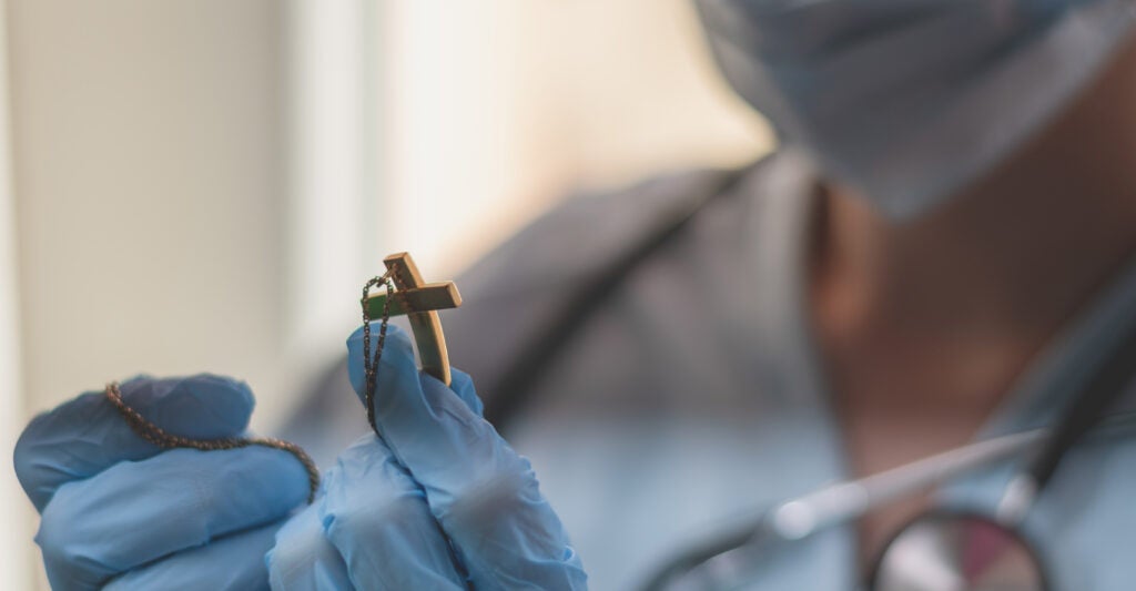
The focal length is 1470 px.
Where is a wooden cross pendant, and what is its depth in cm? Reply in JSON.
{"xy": [419, 311], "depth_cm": 32.1}
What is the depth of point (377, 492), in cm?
32.8
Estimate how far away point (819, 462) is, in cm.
49.8
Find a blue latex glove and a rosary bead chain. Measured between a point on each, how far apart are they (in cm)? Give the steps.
Blue latex glove: pixel (426, 499), depth: about 33.1 cm
Rosary bead chain: pixel (208, 444), depth: about 35.4 cm
Difference in the image plane: about 5.6 cm
Depth difference = 35.4 - 33.1 = 2.3 cm
Straight-line distance = sqrt(difference in the image plane^2 + depth difference^2) = sqrt(5.6^2 + 2.3^2) = 6.1 cm
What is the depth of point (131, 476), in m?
0.346
